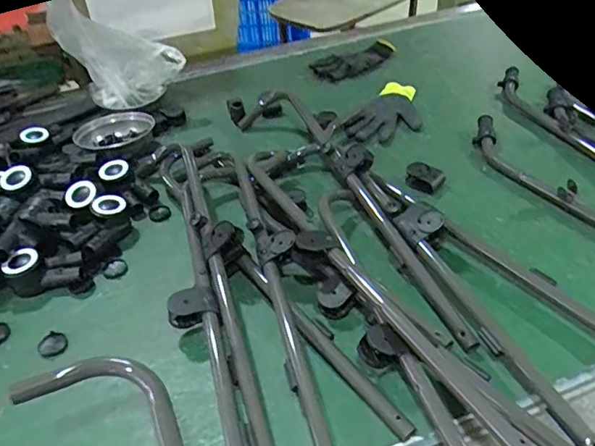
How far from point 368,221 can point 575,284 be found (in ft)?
1.00

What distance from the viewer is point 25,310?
2.346ft

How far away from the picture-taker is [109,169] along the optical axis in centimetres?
87.0

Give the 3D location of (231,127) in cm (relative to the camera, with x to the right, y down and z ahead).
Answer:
(-13.7, -19.9, 108.8)

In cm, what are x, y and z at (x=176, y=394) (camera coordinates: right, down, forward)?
(-14.2, 20.0, 61.3)

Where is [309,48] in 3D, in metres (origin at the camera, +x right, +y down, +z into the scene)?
(0.032, -0.453, 1.363)

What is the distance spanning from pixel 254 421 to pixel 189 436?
0.241 ft

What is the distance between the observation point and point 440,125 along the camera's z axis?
102.2 cm

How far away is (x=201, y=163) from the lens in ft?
2.95

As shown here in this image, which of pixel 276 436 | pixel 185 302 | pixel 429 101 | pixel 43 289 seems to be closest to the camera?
pixel 276 436

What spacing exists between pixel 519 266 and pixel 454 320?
16.8cm

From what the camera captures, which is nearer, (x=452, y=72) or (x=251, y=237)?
(x=251, y=237)

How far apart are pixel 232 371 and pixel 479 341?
28.8 centimetres

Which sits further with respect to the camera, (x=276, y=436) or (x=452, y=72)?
(x=452, y=72)

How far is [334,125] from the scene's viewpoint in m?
1.00

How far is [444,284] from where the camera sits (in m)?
0.69

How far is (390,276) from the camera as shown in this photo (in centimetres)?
74.7

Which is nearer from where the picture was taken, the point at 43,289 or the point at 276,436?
the point at 276,436

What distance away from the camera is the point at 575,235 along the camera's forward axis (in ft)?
2.51

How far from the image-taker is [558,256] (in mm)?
739

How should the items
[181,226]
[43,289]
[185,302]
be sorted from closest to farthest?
[185,302] → [43,289] → [181,226]

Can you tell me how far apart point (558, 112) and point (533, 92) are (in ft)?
0.28

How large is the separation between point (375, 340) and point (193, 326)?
9.15 inches
